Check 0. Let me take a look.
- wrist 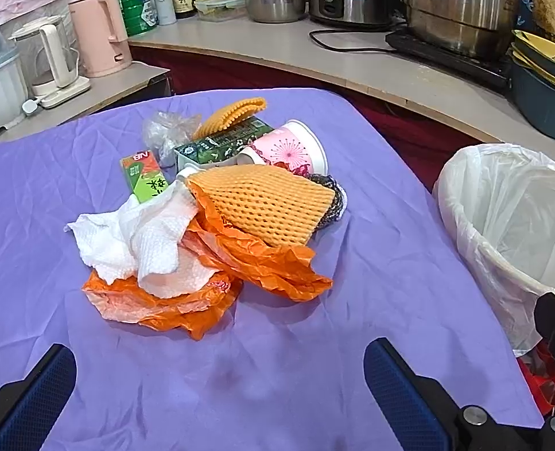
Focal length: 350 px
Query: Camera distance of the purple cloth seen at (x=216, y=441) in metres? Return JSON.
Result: {"answer_m": 0.213}
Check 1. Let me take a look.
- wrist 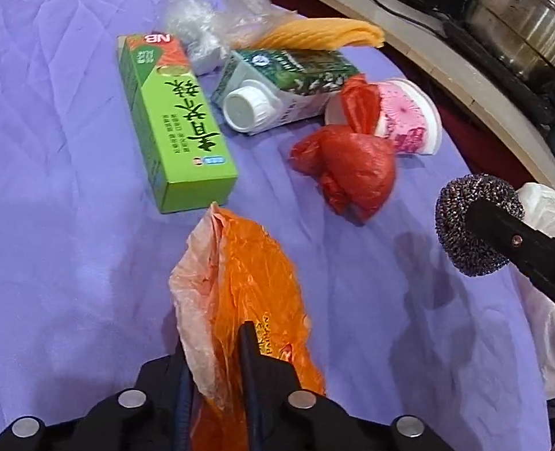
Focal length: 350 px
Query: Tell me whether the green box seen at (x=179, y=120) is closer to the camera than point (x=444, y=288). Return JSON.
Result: {"answer": true}
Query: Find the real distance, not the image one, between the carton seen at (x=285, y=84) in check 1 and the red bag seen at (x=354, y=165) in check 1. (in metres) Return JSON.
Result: {"answer_m": 0.066}
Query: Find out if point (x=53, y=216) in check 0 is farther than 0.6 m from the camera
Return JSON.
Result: {"answer": false}
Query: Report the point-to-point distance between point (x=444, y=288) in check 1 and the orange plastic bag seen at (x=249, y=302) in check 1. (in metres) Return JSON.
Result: {"answer_m": 0.180}
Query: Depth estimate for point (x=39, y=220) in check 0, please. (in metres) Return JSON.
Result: {"answer_m": 0.374}
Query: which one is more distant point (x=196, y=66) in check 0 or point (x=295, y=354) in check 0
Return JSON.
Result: {"answer": "point (x=196, y=66) in check 0"}
